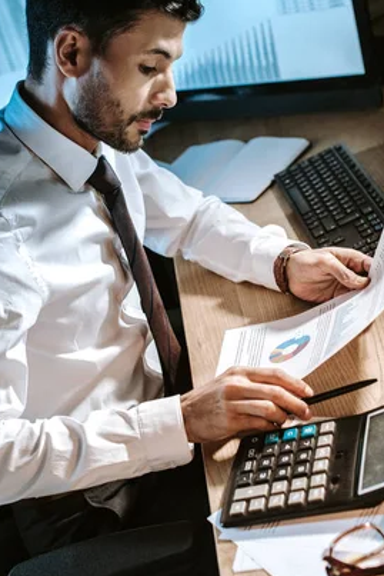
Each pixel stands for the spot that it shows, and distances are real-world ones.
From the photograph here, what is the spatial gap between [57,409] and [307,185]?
0.65 m

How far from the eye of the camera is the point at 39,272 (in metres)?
1.31

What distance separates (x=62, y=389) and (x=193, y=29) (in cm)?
101

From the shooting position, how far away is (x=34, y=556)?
1.22 meters

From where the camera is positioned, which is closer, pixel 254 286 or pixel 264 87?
pixel 254 286

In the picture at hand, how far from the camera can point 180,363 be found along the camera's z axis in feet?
5.20

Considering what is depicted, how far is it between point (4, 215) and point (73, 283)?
0.46 feet

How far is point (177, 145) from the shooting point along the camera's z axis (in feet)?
6.97

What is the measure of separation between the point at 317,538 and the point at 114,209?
2.13ft

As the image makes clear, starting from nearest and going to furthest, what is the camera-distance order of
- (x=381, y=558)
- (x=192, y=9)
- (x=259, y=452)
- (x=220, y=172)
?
(x=381, y=558), (x=259, y=452), (x=192, y=9), (x=220, y=172)

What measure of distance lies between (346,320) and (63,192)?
1.49ft

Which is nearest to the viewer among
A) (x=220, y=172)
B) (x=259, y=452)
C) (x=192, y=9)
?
(x=259, y=452)

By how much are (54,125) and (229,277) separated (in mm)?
389

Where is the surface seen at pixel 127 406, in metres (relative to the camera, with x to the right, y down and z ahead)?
(-0.10, 0.18, 1.40)

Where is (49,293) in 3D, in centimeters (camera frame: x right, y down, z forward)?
(-20, 1, 131)

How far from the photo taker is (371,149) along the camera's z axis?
180 cm

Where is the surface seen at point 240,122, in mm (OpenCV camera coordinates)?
(111, -377, 2136)

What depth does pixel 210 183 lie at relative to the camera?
189 cm

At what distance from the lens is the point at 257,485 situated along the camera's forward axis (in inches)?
41.4

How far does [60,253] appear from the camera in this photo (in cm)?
136

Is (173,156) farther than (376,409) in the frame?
Yes

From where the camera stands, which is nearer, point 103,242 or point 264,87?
point 103,242

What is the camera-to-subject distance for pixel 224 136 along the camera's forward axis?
209cm
